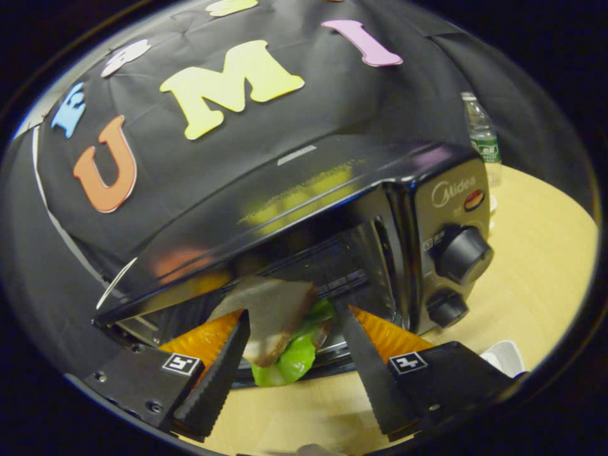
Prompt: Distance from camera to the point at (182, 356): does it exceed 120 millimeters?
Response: no

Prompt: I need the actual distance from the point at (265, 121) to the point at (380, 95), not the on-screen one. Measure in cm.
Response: approx. 31.1 centimeters

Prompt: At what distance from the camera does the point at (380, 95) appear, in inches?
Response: approx. 15.3 inches

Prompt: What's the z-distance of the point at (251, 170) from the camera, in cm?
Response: approx. 47.6 centimeters

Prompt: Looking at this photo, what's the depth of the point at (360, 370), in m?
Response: approx. 0.091 meters

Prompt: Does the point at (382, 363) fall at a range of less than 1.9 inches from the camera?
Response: no

